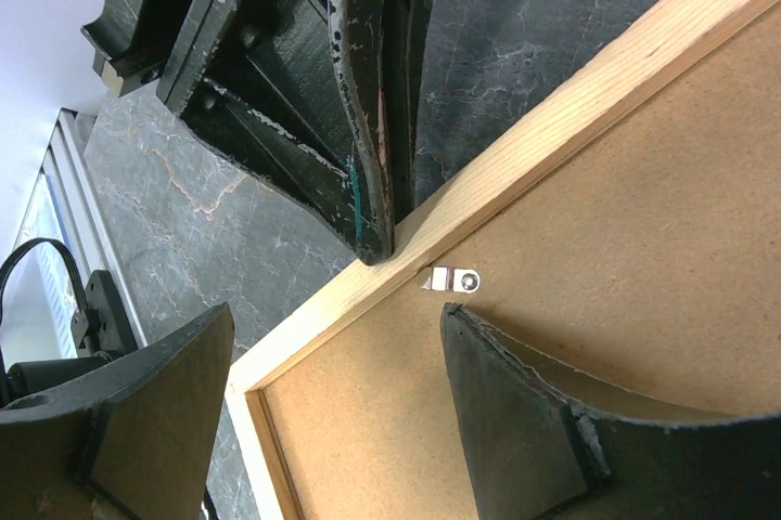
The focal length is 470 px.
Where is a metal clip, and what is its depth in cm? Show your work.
Location: (440, 278)
Endpoints: (420, 276), (479, 281)
Size in pixels = sqrt((479 - 420)**2 + (281 - 276)**2) = 59 px
Actual size ~ 2.0 cm
Depth = focal length * actual size / size in pixels = 470 * 2.0 / 59 = 15.9 cm
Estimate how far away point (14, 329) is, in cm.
51.4
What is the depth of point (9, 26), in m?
0.408
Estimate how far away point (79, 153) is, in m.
0.430
